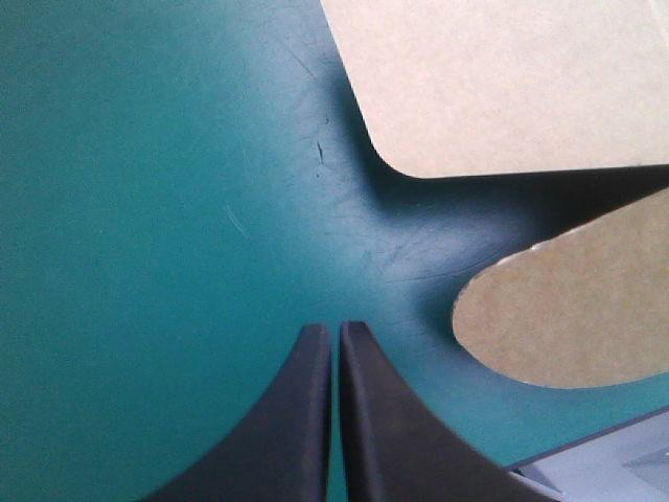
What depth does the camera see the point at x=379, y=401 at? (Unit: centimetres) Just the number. 8.3
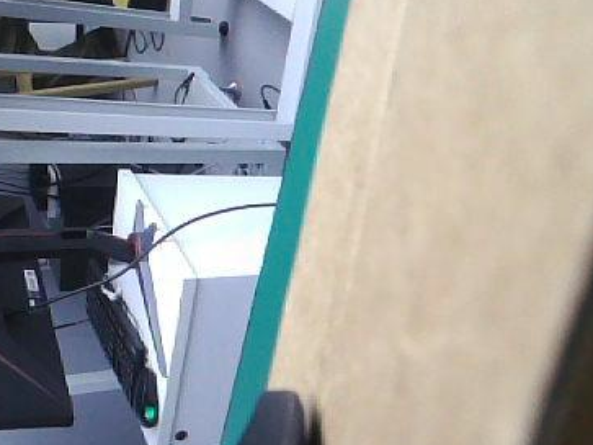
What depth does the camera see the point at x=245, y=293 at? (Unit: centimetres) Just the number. 151.5
